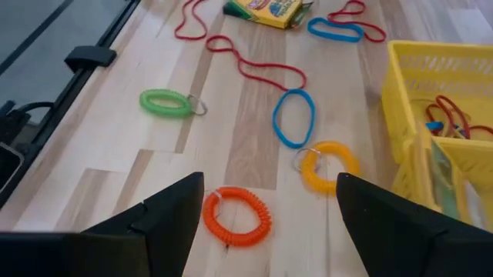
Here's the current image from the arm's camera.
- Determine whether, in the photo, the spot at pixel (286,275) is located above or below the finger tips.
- below
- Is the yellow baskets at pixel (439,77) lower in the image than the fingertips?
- no
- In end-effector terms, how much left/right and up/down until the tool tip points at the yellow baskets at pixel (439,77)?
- 179 mm right and 27 mm up
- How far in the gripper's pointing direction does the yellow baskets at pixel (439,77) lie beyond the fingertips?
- 155 mm
